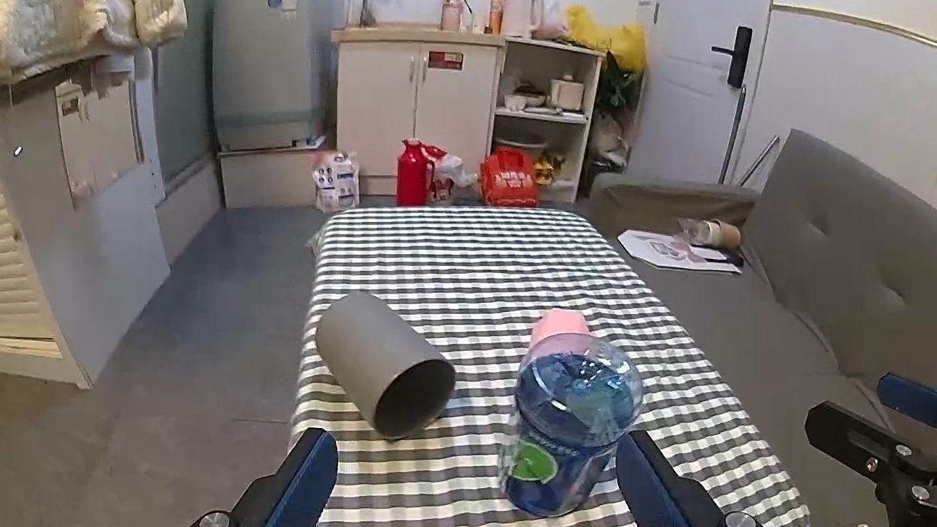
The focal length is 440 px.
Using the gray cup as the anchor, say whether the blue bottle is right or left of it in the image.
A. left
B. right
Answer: B.
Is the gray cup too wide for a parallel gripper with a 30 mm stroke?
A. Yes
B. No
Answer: A.
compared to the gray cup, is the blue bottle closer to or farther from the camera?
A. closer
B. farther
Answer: A.
